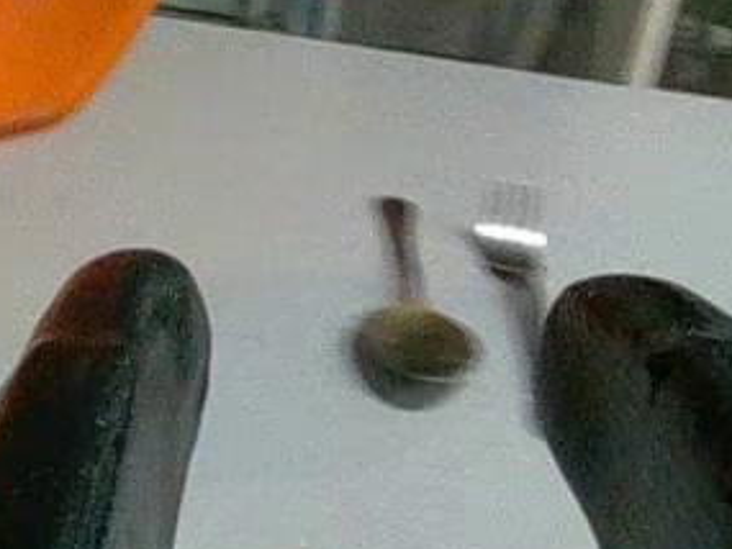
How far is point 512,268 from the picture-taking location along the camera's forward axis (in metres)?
0.415

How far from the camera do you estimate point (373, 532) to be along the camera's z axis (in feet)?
0.789

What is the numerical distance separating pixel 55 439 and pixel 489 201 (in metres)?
0.434

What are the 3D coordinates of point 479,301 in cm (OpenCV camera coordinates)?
(4.0, 1.0, 37.8)

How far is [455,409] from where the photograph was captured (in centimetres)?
30.0

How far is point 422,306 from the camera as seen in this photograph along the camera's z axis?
13.80 inches

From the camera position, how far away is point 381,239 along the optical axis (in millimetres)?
418

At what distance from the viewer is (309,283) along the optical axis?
365 millimetres

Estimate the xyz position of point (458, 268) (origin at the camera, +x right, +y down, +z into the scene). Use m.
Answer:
(0.035, -0.003, 0.404)

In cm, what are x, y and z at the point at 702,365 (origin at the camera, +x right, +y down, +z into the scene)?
(2.4, 0.7, 7.7)

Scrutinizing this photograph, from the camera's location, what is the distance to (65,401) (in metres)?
0.069

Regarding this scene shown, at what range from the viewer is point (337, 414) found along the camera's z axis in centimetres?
28.6

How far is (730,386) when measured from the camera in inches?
2.95
